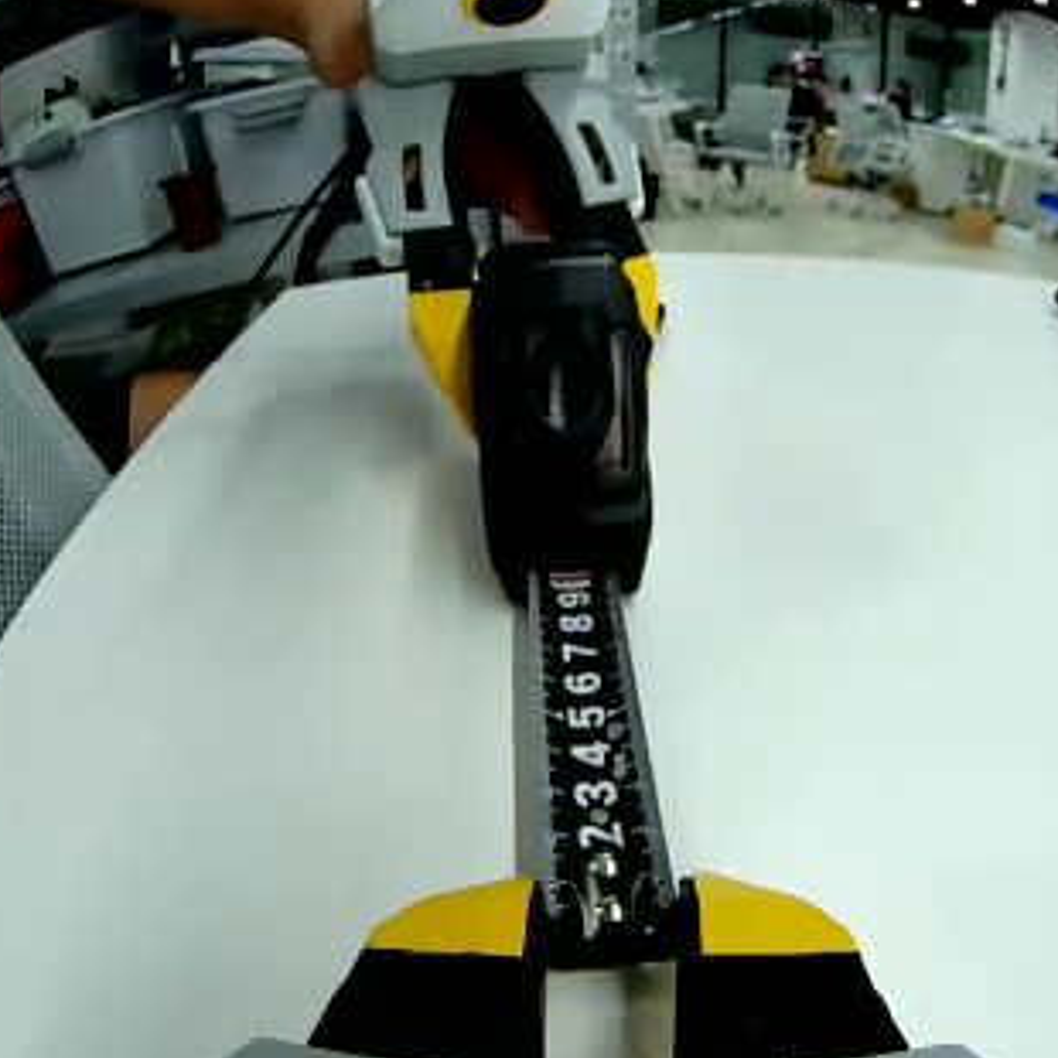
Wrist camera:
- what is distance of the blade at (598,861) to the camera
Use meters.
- Depth: 0.117 meters.
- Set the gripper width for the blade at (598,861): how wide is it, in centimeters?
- Close to 2.4 centimeters.
